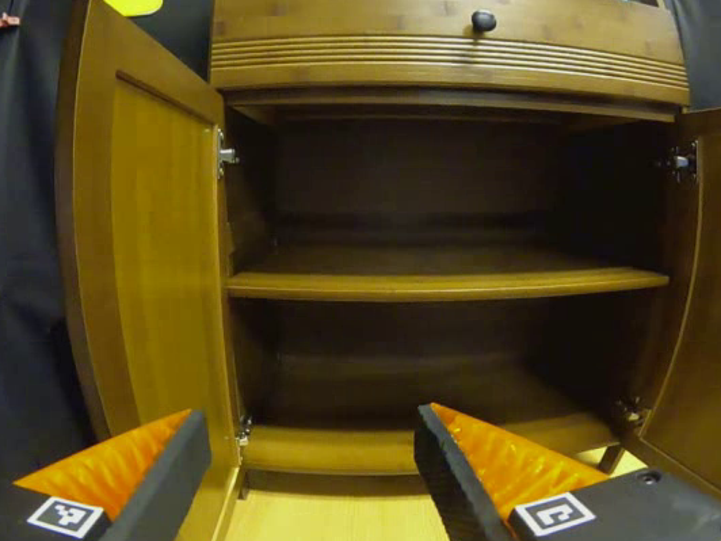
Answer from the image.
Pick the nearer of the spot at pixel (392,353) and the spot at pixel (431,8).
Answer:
The closer one is the spot at pixel (431,8).
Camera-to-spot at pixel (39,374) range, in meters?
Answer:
Looks like 0.859 m.
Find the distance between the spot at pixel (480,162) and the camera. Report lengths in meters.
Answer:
It's 0.791 m away.
